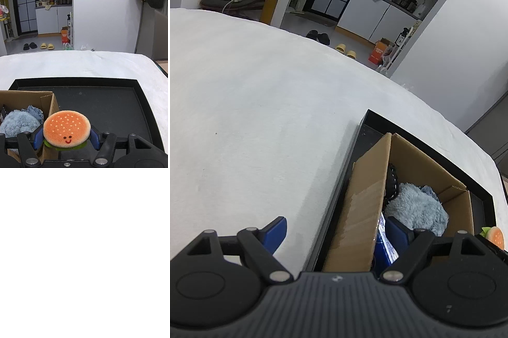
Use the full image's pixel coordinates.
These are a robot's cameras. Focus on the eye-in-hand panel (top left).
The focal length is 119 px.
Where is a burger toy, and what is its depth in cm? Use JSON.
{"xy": [66, 128], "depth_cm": 11.3}
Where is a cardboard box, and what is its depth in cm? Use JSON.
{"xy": [19, 95], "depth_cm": 22.3}
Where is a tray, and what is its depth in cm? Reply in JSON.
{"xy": [143, 105], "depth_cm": 28.9}
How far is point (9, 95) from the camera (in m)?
0.224
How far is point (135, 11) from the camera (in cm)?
101.4
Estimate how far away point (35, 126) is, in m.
0.192
